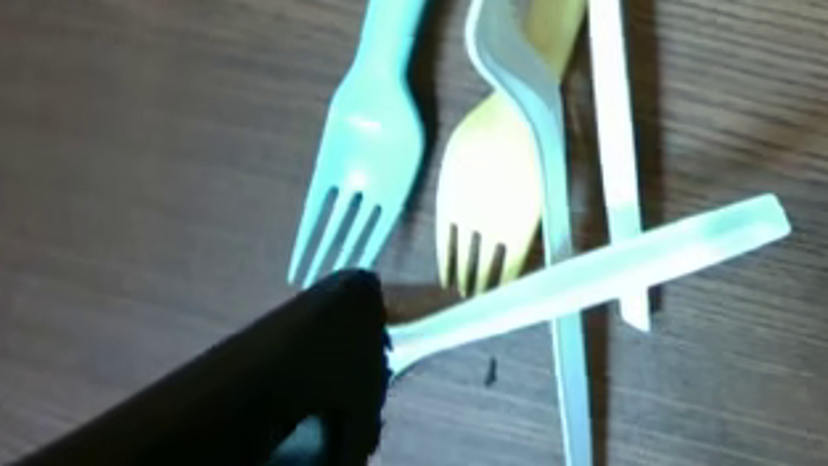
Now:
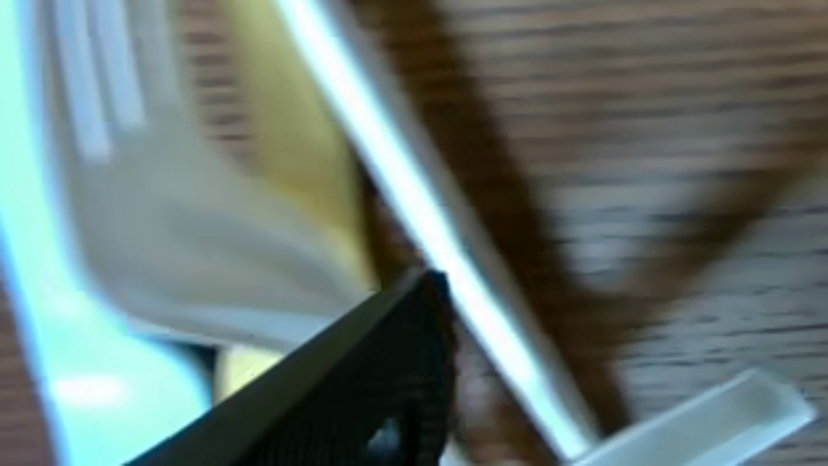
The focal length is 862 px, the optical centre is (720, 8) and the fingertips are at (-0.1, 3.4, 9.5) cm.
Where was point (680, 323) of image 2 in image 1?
[713, 198]
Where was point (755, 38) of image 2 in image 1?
[813, 47]
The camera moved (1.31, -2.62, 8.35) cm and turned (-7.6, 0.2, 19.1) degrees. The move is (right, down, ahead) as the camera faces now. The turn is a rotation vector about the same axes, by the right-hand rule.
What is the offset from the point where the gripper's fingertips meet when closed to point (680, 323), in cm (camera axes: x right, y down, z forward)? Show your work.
In image 1: (713, 198)
Lens distortion: small
Corrected for the turn = (713, 198) rotated by (7.6, -0.2, -19.1) degrees = (753, 75)
Shift in y = 75 - 323 = -248 px
Pixels from centre = 75 - 8 = 67 px
Depth = (focal length * move down - pixels from centre * move ahead) / shift = (862 * (-2.62) - 67 * 8.35) / (-248) = (-2258.44 - 559.45) / (-248) = -2817.89 / (-248) = 11.4 cm
Right of the camera = (x - centre x) * depth / focal length = (680 - 720) * 11.4 / 862 = -0.5 cm
Down from the camera = (y - centre y) * depth / focal length = (323 - 8) * 11.4 / 862 = 4.2 cm
Offset = (right, down, depth) - fingertips = (-0.5, 4.2, 11.4) - (-0.1, 3.4, 9.5) = (-0.4, 0.8, 1.9) cm
Would closing now pinch that exact spot? maybe
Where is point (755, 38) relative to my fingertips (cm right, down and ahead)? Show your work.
In image 1: (813, 47)
Lens distortion: small
Corrected for the turn = (813, 47) rotated by (7.6, -0.2, -19.1) degrees = (799, -98)
Shift in y = -98 - 38 = -136 px
Pixels from centre = -98 - 8 = -106 px
Depth = (focal length * move down - pixels from centre * move ahead) / shift = (862 * (-2.62) - (-106) * 8.35) / (-136) = (-2258.44 - (-885.1)) / (-136) = -1373.34 / (-136) = 10.1 cm
Right of the camera = (x - centre x) * depth / focal length = (755 - 720) * 10.1 / 862 = 0.4 cm
Down from the camera = (y - centre y) * depth / focal length = (38 - 8) * 10.1 / 862 = 0.4 cm
Offset = (right, down, depth) - fingertips = (0.4, 0.4, 10.1) - (-0.1, 3.4, 9.5) = (0.5, -3.0, 0.6) cm
Would closing now pinch that exact spot? no
